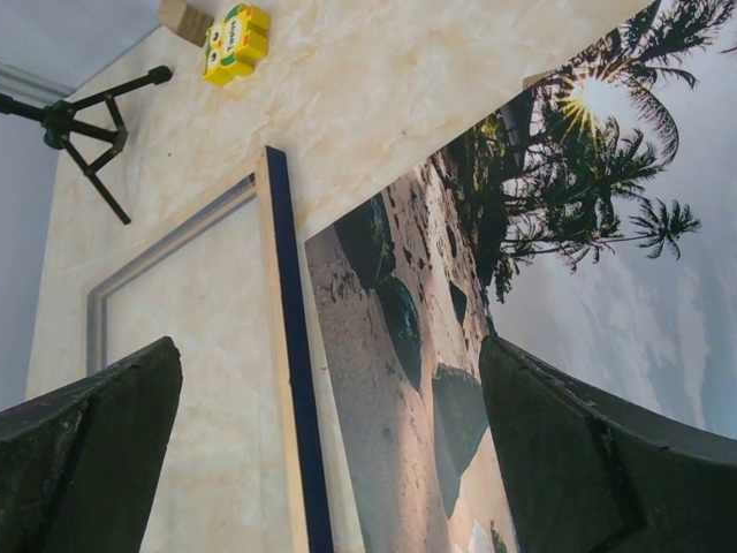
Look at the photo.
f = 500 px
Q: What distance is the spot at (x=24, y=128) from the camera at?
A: about 74.8 centimeters
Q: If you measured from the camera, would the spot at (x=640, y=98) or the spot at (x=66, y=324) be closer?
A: the spot at (x=640, y=98)
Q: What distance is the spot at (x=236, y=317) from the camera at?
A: about 37.9 centimeters
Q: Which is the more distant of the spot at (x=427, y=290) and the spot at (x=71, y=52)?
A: the spot at (x=71, y=52)
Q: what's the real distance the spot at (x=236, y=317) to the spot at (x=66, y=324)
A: about 37.7 centimeters
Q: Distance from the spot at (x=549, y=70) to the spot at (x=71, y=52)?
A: about 68.0 centimeters
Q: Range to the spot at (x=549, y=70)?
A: about 24.2 centimeters
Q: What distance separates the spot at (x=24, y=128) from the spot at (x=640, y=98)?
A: about 85.9 centimeters
